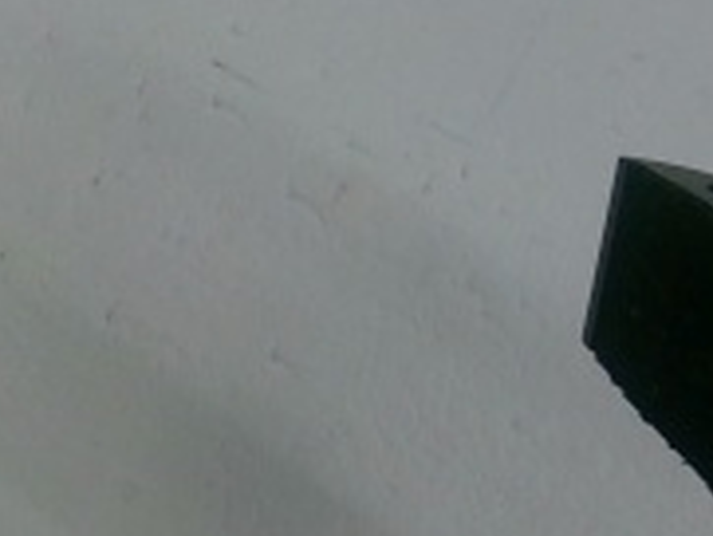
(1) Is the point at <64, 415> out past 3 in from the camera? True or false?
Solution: true
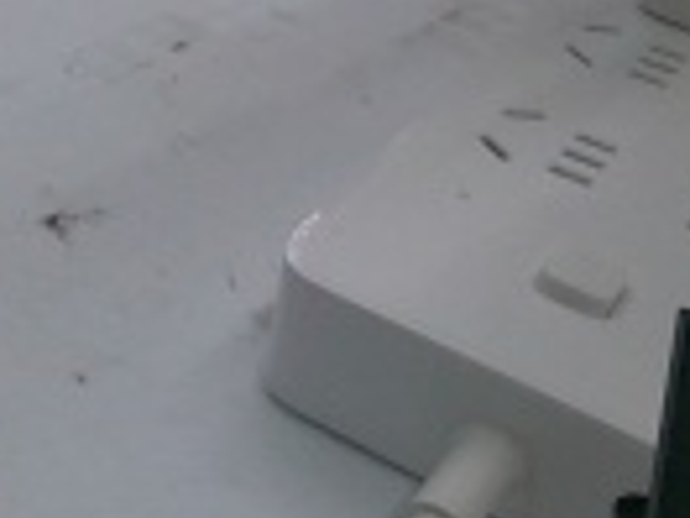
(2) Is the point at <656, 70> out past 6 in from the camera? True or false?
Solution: true
